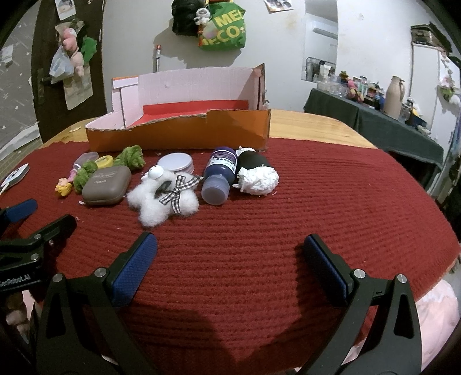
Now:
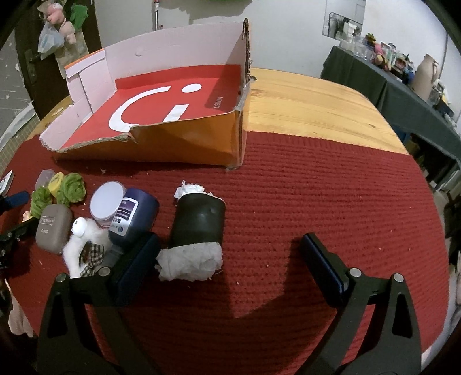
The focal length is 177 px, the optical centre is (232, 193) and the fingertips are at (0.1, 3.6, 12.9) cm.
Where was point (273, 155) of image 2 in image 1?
[282, 146]
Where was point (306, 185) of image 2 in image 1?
[307, 157]
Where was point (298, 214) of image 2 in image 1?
[308, 168]
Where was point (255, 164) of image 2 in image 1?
[273, 149]
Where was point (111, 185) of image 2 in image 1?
[177, 154]
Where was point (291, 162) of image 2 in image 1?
[294, 149]
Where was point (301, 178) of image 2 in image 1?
[304, 155]
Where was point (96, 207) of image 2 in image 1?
[165, 164]
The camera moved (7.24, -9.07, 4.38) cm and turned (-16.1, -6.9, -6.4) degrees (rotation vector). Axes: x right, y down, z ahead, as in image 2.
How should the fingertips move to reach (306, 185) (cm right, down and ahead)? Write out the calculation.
Same point in image 1: (307, 157)
Lens distortion: small
With the camera's turn undone = (307, 157) rotated by (16.1, 6.9, 6.4) degrees = (351, 108)
Disparity in y = 108 - 185 = -77 px
Pixels from centre = 108 - 193 = -85 px
Depth = (focal length · move down - pixels from centre · move ahead) / disparity = (177 · (-9.07) - (-85) · 4.38) / (-77) = (-1605.39 - (-372.3)) / (-77) = -1233.09 / (-77) = 16.0 cm
Right of the camera ≈ 7.1 cm
Down from the camera ≈ -0.8 cm
From the fingertips = (right, down, depth) - fingertips = (7.1, -0.8, 16.0) - (0.1, 3.6, 12.9) = (7.0, -4.4, 3.1) cm
Is that point where the fingertips would close? no
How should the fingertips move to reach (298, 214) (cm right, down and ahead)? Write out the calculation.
Same point in image 1: (308, 168)
Lens distortion: small
With the camera's turn undone = (308, 168) rotated by (16.1, 6.9, 6.4) degrees = (348, 122)
Disparity in y = 122 - 214 = -92 px
Pixels from centre = 122 - 193 = -71 px
Depth = (focal length · move down - pixels from centre · move ahead) / disparity = (177 · (-9.07) - (-71) · 4.38) / (-92) = (-1605.39 - (-310.98)) / (-92) = -1294.41 / (-92) = 14.1 cm
Right of the camera ≈ 5.5 cm
Down from the camera ≈ 1.8 cm
From the fingertips = (right, down, depth) - fingertips = (5.5, 1.8, 14.1) - (0.1, 3.6, 12.9) = (5.4, -1.8, 1.2) cm
Is that point where the fingertips would close? no
